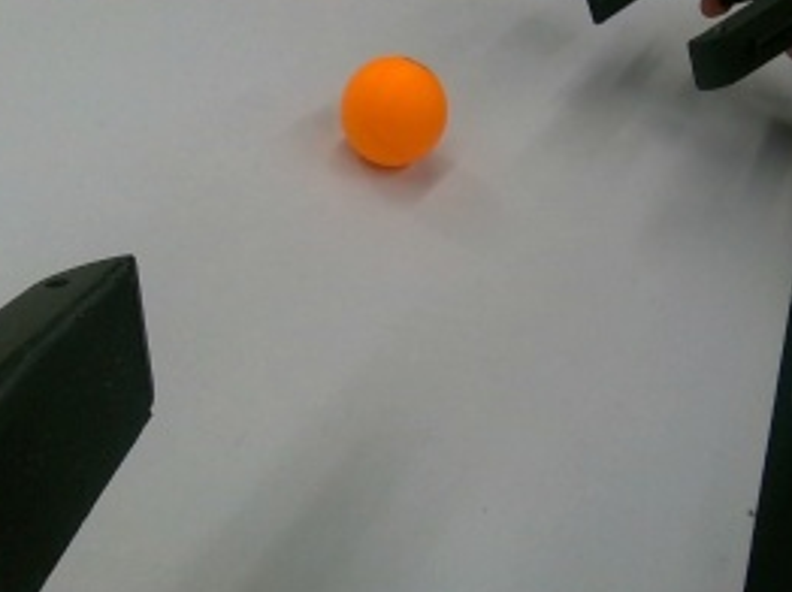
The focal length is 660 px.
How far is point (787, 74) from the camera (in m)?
0.383
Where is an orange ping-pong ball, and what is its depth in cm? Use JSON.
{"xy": [394, 98], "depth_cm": 22.8}
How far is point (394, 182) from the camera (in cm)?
25.1
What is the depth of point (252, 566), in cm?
15.2
